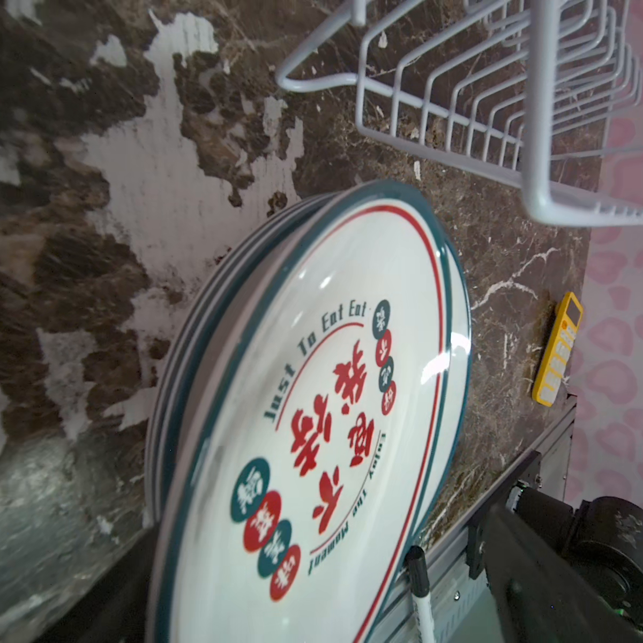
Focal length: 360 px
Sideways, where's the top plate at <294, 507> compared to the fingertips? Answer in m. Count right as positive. -0.014
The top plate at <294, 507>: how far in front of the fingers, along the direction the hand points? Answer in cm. 2.6
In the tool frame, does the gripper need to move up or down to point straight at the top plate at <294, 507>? down
